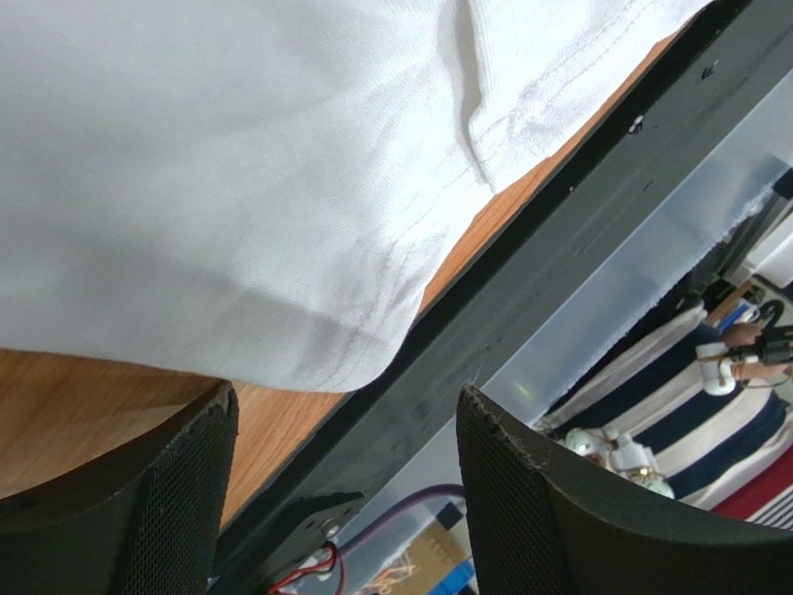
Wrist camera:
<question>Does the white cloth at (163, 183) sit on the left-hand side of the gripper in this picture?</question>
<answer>Yes</answer>
